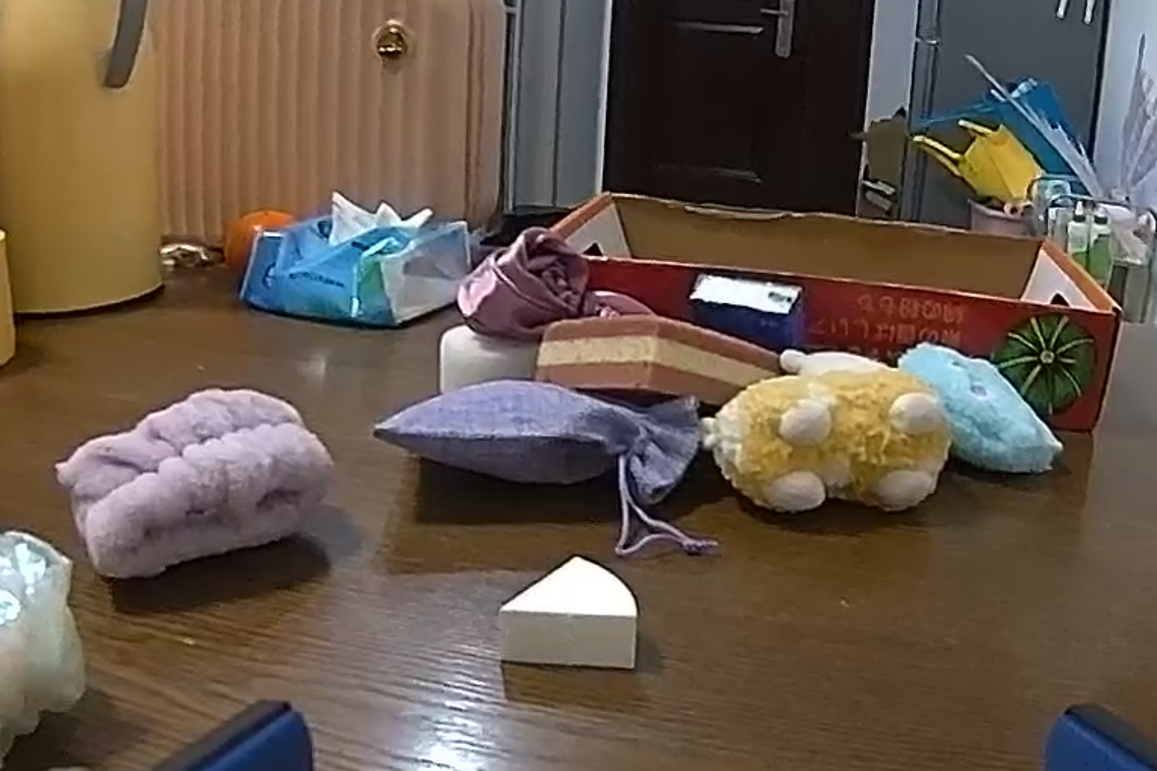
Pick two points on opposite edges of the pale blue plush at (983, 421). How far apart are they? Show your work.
Real size ≈ 8.6 cm
Edge pixels: (920, 345), (1029, 476)
Size in the image = √((1029 - 920)² + (476 - 345)²) = 170 px
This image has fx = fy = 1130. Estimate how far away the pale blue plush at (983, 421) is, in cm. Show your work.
Distance from the camera = focal length × real size / size in the image = 1130 × 8.6 / 170 = 57.2 cm
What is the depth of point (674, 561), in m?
0.44
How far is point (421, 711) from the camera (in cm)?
33.6
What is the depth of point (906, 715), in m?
0.35
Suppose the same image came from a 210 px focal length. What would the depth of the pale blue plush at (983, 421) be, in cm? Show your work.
Distance from the camera = focal length × real size / size in the image = 210 × 8.6 / 170 = 10.6 cm
